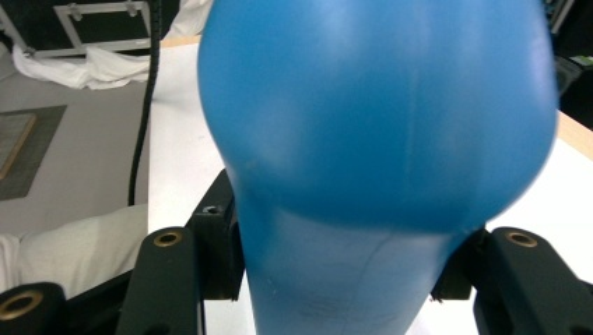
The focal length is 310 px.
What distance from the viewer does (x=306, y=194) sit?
4.6cm

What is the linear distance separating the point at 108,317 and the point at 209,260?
0.077 feet

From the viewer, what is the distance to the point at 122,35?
1.526 meters

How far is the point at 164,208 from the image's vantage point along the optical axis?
30.5cm

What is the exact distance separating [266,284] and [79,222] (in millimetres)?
487

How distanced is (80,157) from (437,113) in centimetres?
147.2

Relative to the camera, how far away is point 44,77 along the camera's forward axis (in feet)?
4.972

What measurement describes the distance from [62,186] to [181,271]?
1347mm

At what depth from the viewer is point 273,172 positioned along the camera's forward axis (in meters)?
0.046

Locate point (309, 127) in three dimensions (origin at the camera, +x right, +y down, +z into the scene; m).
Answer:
(0.002, -0.006, 0.043)

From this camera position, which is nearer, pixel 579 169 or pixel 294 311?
pixel 294 311

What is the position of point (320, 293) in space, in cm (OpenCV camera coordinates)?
(0.5, 2.8, 6.6)

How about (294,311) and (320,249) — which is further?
(294,311)

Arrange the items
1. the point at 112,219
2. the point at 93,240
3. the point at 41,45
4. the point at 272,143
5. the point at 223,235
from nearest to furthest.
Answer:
1. the point at 272,143
2. the point at 223,235
3. the point at 93,240
4. the point at 112,219
5. the point at 41,45

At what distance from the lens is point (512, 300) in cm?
5.6

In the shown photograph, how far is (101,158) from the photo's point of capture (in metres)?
1.214

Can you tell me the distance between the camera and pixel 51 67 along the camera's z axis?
1497 millimetres

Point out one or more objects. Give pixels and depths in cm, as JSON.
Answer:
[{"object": "bottle", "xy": [378, 140], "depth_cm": 4.2}]
